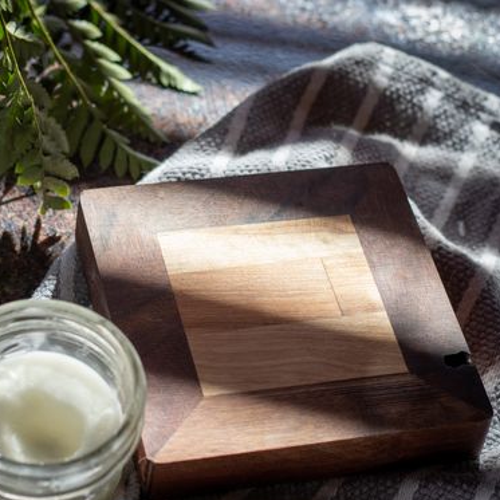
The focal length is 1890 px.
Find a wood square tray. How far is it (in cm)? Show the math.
Position in the image: (282, 325)
Endpoints: (77, 236), (491, 413)
Size in pixels = sqrt((491 - 77)^2 + (413 - 236)^2) = 450 px
True size: about 16.8 cm
Distance = focal length * true size / size in pixels = 1890 * 16.8 / 450 = 70.6 cm
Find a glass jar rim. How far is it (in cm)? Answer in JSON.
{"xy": [58, 468], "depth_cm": 62.2}
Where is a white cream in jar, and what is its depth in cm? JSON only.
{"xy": [40, 408], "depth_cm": 65.5}
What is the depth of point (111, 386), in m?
0.674
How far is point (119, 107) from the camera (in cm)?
79.4
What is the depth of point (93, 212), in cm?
73.3
